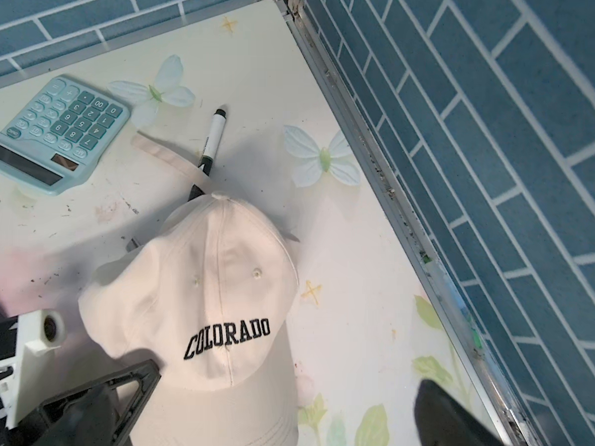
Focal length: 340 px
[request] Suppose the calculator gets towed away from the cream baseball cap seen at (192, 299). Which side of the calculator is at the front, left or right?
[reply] left
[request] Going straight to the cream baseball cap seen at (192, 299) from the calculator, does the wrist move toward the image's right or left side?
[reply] right
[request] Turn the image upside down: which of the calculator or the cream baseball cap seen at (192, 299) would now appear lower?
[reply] the calculator
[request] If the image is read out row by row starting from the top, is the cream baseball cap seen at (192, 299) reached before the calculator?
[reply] no
